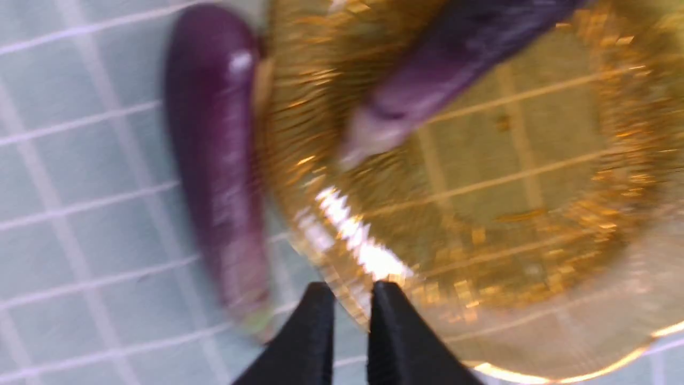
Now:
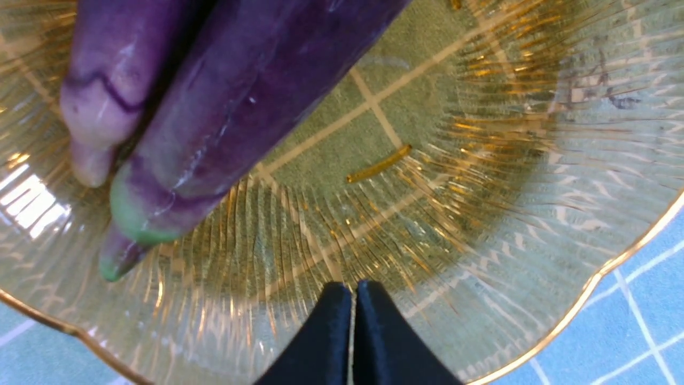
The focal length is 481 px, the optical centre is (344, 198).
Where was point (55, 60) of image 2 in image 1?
[341, 77]
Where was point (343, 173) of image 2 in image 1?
[492, 213]
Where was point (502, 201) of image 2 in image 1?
[591, 267]
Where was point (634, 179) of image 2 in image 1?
[679, 279]
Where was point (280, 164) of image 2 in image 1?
[452, 194]
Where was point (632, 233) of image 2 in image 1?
[680, 312]
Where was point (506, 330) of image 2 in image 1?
[578, 356]
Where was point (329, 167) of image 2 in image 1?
[485, 206]
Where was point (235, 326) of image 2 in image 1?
hidden
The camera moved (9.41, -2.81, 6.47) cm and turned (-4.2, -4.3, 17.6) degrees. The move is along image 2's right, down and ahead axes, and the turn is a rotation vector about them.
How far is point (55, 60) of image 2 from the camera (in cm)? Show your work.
Match in image 1: (341, 77)
Lens distortion: small
With the camera's turn undone = (341, 77) rotated by (4.2, 4.3, -17.6) degrees = (334, 41)
Disparity in x = 334 - 55 = 279 px
Pixels from centre = 334 - 344 = -10 px
Depth = (focal length × move right - pixels from centre × move ahead) / disparity = (481 × 9.41 - (-10) × 6.47) / 279 = (4526.21 - (-64.7)) / 279 = 4590.91 / 279 = 16.5 cm
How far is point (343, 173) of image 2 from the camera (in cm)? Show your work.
Match in image 1: (492, 213)
Lens distortion: small
With the camera's turn undone = (492, 213) rotated by (4.2, 4.3, -17.6) degrees = (525, 126)
Disparity in x = 525 - 343 = 182 px
Pixels from centre = 525 - 344 = 181 px
Depth = (focal length × move right - pixels from centre × move ahead) / disparity = (481 × 9.41 - 181 × 6.47) / 182 = (4526.21 - 1171.07) / 182 = 3355.14 / 182 = 18.4 cm
